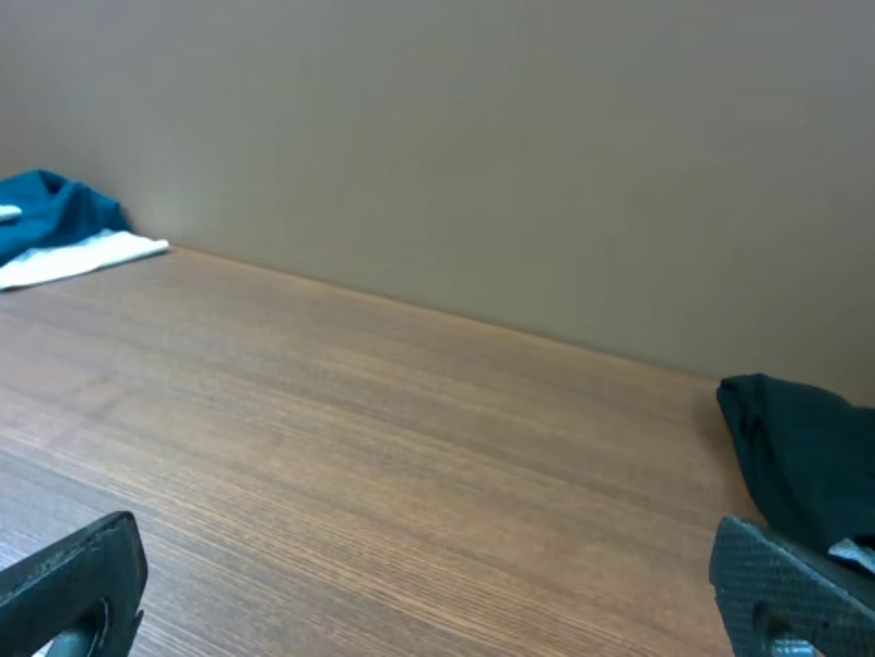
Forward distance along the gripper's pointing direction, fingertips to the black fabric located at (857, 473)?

About 24.8 cm

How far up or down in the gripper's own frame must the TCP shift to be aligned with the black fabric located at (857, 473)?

18.2 cm down

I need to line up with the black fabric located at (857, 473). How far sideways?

27.9 cm to the right

